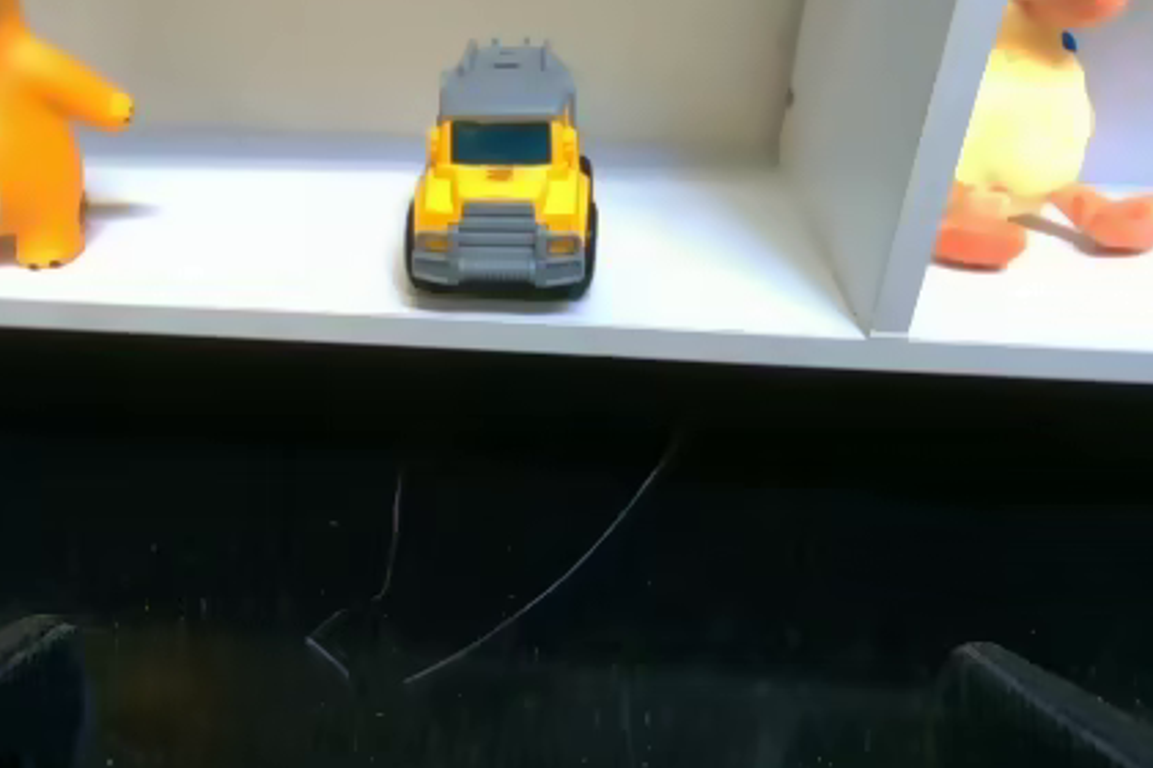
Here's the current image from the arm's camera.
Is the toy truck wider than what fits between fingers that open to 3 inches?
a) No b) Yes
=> a) No
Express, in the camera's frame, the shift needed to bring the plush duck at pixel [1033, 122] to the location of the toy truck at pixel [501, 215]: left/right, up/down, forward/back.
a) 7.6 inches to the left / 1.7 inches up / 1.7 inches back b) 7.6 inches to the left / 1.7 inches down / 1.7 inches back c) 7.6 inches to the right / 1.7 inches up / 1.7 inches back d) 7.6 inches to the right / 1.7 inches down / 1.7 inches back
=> b) 7.6 inches to the left / 1.7 inches down / 1.7 inches back
